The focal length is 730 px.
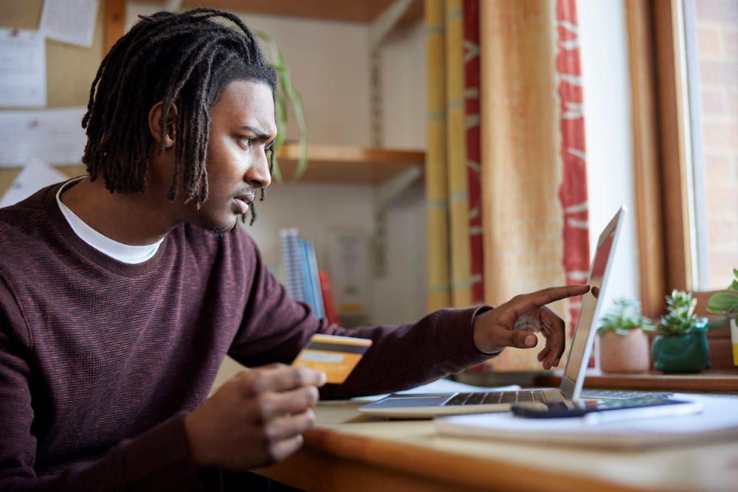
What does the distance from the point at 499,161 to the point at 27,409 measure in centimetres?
100

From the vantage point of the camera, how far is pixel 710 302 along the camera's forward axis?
3.69ft

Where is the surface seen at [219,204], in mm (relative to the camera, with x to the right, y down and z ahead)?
(-220, -61, 1072)

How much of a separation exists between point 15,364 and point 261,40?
1.38m

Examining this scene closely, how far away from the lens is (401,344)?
1145 millimetres

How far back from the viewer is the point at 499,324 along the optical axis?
1027 millimetres

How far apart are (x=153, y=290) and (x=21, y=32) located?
1.13m

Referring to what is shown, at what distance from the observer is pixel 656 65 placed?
1.56 meters

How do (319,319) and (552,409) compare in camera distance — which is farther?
(319,319)

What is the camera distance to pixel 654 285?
4.94 ft

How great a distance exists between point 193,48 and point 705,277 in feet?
3.52

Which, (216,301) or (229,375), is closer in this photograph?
(216,301)

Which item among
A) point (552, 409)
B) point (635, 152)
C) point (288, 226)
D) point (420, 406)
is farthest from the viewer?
point (288, 226)

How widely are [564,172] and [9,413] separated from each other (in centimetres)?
106

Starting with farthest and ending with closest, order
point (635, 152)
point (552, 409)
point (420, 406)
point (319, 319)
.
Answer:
point (635, 152), point (319, 319), point (420, 406), point (552, 409)

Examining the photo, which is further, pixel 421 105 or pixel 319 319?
pixel 421 105

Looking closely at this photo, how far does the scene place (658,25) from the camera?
1.56 metres

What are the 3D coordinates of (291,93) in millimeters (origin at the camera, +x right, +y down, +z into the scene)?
(-192, -376, 1794)

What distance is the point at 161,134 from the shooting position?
3.42 ft

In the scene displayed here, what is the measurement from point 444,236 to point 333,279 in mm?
465

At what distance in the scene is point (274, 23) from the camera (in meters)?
2.12

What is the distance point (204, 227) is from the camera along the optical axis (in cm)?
109

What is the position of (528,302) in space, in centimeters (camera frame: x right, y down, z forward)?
(22, 8, 101)
